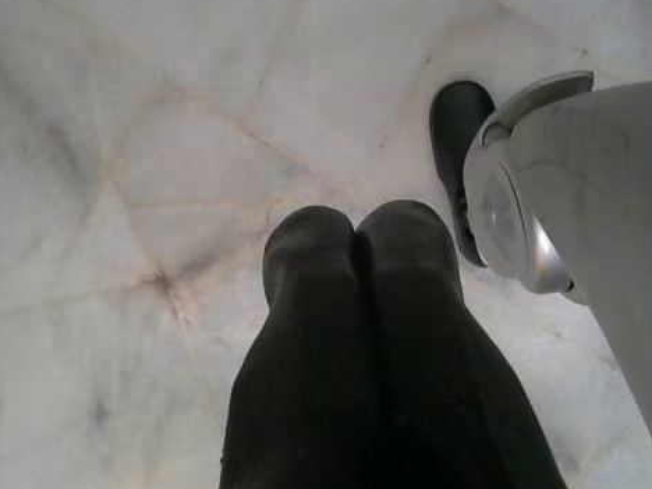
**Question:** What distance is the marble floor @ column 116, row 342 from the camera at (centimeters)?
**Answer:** I'd estimate 70.0 cm.

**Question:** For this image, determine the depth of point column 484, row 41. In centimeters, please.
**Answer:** About 55.4 cm from the camera.

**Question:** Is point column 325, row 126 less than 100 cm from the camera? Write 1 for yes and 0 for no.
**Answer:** 1

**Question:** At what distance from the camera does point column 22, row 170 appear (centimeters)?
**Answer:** It's about 65.1 cm away.

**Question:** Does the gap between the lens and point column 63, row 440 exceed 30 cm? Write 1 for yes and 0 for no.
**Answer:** 1

